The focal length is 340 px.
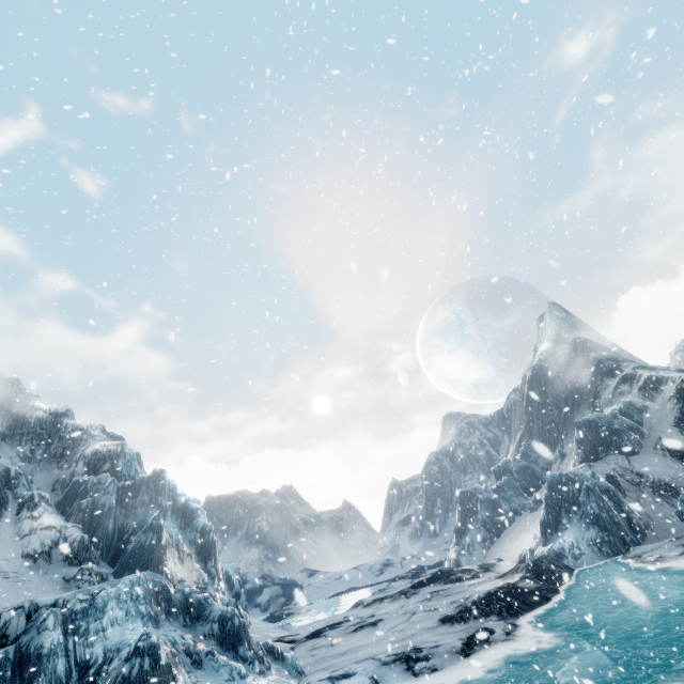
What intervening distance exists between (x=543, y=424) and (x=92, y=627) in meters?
52.9

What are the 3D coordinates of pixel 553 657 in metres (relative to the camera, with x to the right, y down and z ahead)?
(6.75, 10.10, 10.94)

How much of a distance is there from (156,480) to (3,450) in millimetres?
13324

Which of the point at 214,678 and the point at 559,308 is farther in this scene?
the point at 559,308

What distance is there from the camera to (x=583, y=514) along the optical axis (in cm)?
2612

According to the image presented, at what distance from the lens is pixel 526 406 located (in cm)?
5338

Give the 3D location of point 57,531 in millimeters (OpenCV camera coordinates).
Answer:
(-19532, 13009, 23453)

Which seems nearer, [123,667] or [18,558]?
[123,667]

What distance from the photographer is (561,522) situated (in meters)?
26.8

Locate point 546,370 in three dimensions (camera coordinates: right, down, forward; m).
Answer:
(32.67, 4.52, 54.59)

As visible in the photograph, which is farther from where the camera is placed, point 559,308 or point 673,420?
point 559,308

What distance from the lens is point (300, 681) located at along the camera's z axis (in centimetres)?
1320

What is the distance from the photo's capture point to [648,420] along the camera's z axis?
3303 centimetres

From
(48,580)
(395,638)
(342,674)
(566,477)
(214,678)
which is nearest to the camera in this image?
(214,678)

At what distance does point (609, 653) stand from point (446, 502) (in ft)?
252

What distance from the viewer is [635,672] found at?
8.89 m

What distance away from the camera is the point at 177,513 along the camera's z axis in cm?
3088

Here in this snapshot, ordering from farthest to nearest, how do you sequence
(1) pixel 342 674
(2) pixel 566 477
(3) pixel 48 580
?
(2) pixel 566 477 → (3) pixel 48 580 → (1) pixel 342 674

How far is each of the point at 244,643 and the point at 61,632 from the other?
6347mm

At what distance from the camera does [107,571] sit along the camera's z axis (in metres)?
23.6

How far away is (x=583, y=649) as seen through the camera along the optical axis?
11.0 meters

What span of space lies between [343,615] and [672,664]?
23729 mm

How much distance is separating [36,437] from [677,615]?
45901mm
